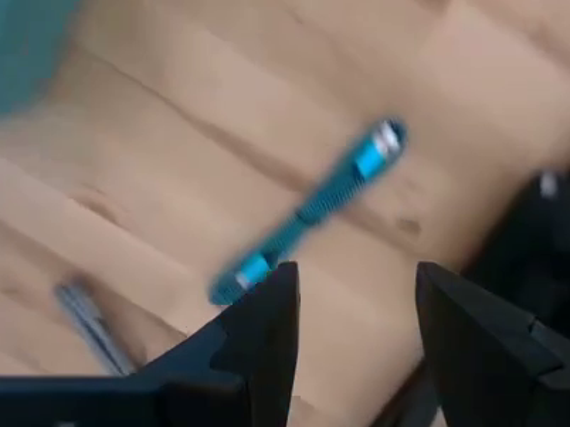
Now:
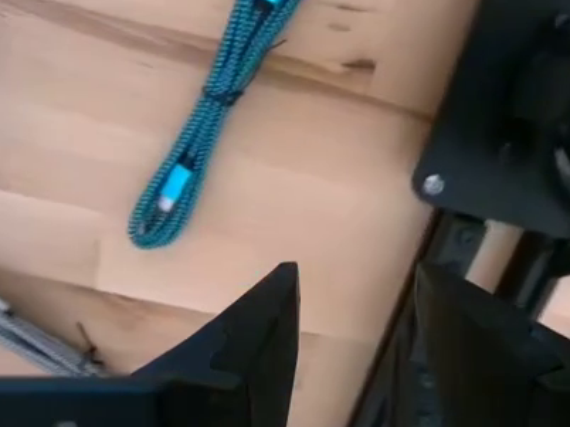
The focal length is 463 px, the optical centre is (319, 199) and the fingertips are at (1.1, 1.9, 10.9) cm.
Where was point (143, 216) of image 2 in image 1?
[221, 282]
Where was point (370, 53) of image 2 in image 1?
[419, 220]
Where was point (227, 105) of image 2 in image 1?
[307, 225]
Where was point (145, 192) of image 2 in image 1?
[229, 265]
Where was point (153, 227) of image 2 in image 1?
[225, 292]
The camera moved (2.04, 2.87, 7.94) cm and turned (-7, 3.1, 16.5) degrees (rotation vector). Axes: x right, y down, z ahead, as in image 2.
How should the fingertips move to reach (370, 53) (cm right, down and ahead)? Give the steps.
Same point in image 1: (419, 220)
Lens distortion: small
With the camera's turn undone = (419, 220) rotated by (7, -3.1, -16.5) degrees = (388, 139)
Disparity in y = 139 - 53 = 86 px
Pixels from centre = 139 - 199 = -60 px
Depth = (focal length * move down - pixels from centre * move ahead) / disparity = (463 * 2.87 - (-60) * 7.94) / 86 = (1328.81 - (-476.4)) / 86 = 1805.21 / 86 = 21.0 cm
Right of the camera = (x - centre x) * depth / focal length = (370 - 319) * 21.0 / 463 = 2.3 cm
Down from the camera = (y - centre y) * depth / focal length = (53 - 199) * 21.0 / 463 = -6.6 cm
From the fingertips = (right, down, depth) - fingertips = (2.3, -6.6, 21.0) - (1.1, 1.9, 10.9) = (1.2, -8.5, 10.1) cm
If I closed now, would that point be between the fingertips? no
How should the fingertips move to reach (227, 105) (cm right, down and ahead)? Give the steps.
Same point in image 1: (307, 225)
Lens distortion: small
With the camera's turn undone = (307, 225) rotated by (7, -3.1, -16.5) degrees = (282, 175)
Disparity in y = 175 - 105 = 70 px
Pixels from centre = 175 - 199 = -24 px
Depth = (focal length * move down - pixels from centre * move ahead) / disparity = (463 * 2.87 - (-24) * 7.94) / 70 = (1328.81 - (-190.56)) / 70 = 1519.37 / 70 = 21.7 cm
Right of the camera = (x - centre x) * depth / focal length = (227 - 319) * 21.7 / 463 = -4.3 cm
Down from the camera = (y - centre y) * depth / focal length = (105 - 199) * 21.7 / 463 = -4.4 cm
From the fingertips = (right, down, depth) - fingertips = (-4.3, -4.4, 21.7) - (1.1, 1.9, 10.9) = (-5.4, -6.3, 10.8) cm
If I closed now, would that point be between the fingertips? no
